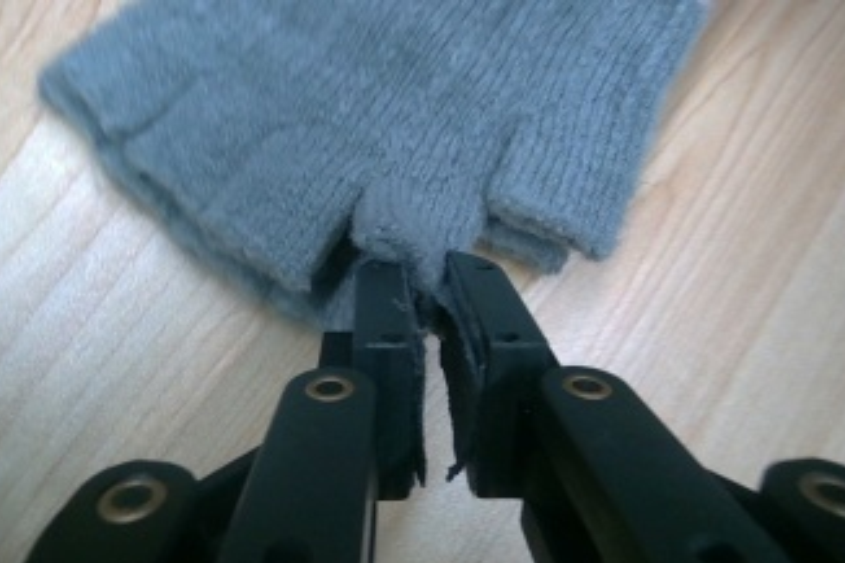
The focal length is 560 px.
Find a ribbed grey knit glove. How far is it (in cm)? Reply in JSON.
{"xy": [418, 125], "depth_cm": 11.4}
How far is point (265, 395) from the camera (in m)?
0.12
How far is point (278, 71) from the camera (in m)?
0.11
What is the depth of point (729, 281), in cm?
13.8
